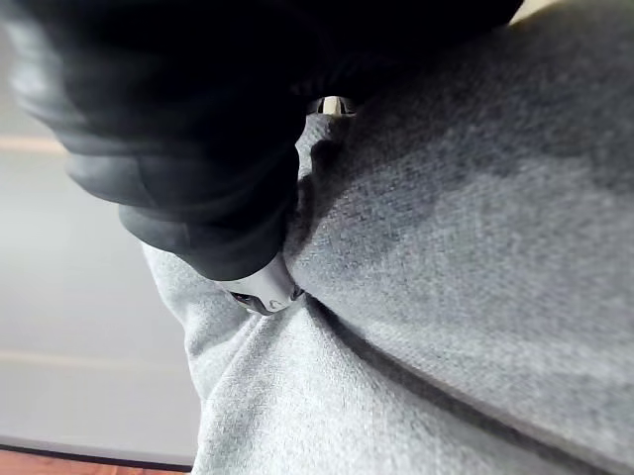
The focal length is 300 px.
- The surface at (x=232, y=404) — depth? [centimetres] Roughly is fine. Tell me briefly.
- It's roughly 10 cm from the lens.
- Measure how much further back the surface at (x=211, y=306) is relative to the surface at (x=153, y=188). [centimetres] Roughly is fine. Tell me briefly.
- I'd say 7 cm.
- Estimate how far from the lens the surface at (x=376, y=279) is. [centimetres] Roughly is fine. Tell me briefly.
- Roughly 7 cm.
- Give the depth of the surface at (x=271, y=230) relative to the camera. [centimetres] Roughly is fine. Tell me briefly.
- Its depth is about 7 cm.
